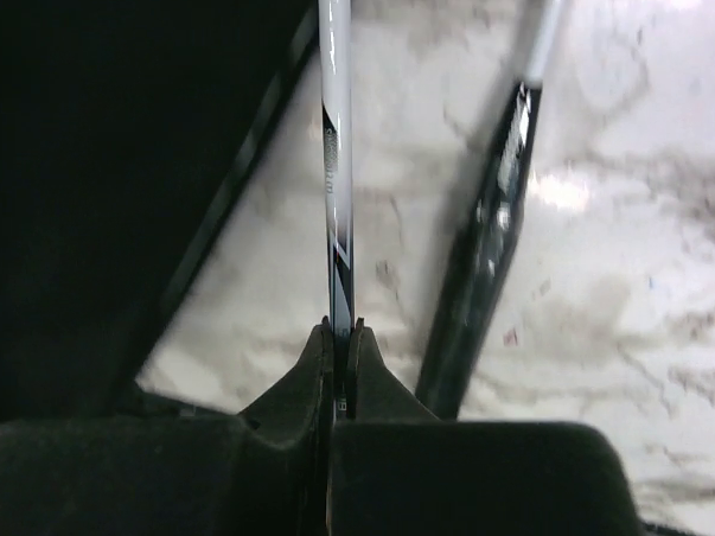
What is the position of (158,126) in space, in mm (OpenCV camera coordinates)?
(-78, -55, 183)

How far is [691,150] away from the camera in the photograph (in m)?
0.17

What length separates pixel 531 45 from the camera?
0.16 metres

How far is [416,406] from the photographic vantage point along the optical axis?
0.278 ft

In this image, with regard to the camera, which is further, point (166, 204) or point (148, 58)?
point (166, 204)

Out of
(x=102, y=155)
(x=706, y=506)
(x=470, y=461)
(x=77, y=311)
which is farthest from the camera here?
(x=706, y=506)

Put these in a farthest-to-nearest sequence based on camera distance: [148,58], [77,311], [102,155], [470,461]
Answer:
[77,311] → [102,155] → [148,58] → [470,461]

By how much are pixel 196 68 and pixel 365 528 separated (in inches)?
7.05

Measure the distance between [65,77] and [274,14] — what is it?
0.282 ft

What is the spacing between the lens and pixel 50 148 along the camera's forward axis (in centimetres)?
19.4

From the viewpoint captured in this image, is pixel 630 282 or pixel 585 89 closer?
pixel 585 89

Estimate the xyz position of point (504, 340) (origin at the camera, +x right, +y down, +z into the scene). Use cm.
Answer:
(7.2, 3.6, 22.4)

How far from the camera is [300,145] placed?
186mm

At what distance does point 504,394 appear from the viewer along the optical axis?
0.796 feet

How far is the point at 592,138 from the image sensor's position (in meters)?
0.17

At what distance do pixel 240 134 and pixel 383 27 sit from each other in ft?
0.22

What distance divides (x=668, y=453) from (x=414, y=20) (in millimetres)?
259

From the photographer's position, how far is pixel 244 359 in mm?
252

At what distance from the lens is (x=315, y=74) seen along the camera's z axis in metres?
0.17

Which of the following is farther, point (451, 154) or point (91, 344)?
point (91, 344)

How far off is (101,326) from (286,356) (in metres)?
0.10

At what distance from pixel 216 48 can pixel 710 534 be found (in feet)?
1.27

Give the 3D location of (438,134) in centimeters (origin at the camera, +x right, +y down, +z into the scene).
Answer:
(3.1, -5.1, 17.7)
